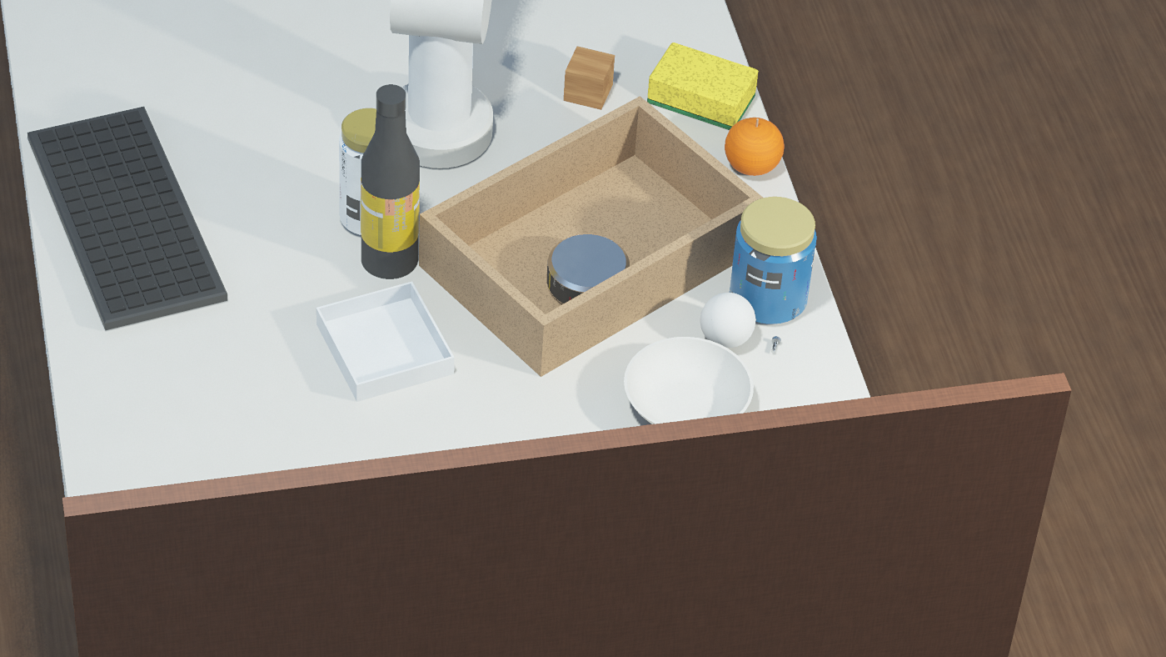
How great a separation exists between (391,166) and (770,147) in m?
0.445

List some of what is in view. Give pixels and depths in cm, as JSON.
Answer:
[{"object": "block", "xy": [589, 77], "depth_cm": 346.7}, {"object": "can", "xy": [582, 264], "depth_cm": 327.4}]

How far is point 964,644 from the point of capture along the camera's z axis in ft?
9.408

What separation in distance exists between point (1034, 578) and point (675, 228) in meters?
1.058

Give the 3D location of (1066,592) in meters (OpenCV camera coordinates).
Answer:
(0.637, 0.347, 4.179)

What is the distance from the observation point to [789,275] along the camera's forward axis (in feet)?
10.580

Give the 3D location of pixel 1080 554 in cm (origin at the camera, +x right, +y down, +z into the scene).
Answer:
(66.3, 30.1, 422.5)

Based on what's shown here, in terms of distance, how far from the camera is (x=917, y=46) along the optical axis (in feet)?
16.151

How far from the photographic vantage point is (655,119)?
3.379 m

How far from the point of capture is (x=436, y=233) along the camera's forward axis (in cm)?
325.2

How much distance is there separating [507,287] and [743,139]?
35.7 cm

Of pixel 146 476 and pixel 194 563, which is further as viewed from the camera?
pixel 146 476

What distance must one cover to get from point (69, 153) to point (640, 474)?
1.028 meters

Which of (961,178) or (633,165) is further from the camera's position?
(961,178)

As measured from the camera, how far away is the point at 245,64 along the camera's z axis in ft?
11.541

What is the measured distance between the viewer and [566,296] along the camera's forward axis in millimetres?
3265

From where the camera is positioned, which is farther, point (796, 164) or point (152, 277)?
point (796, 164)

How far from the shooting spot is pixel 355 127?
3.257 m
